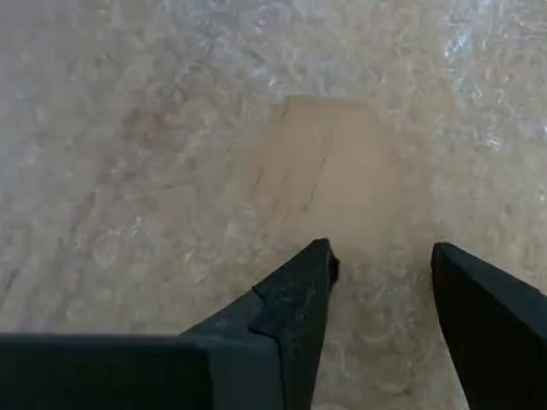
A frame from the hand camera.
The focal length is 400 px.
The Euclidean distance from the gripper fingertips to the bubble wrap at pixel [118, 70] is 10 centimeters.
